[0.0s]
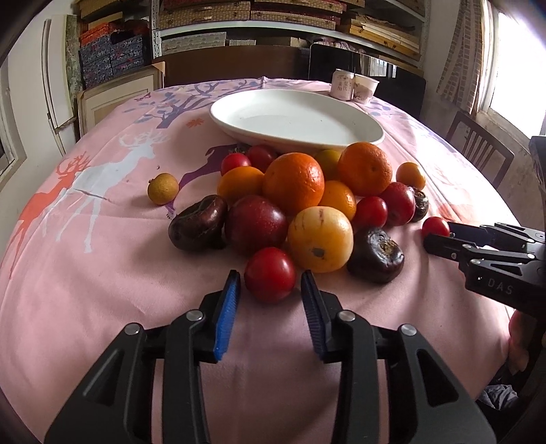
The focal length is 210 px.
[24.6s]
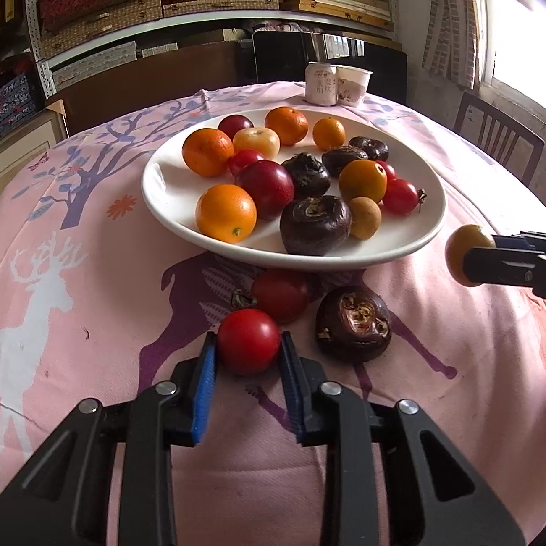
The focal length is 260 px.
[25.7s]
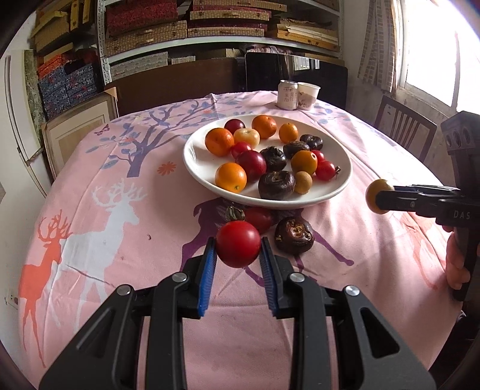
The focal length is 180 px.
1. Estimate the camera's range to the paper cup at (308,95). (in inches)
18.8 inches
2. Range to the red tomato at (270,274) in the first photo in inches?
4.3 inches
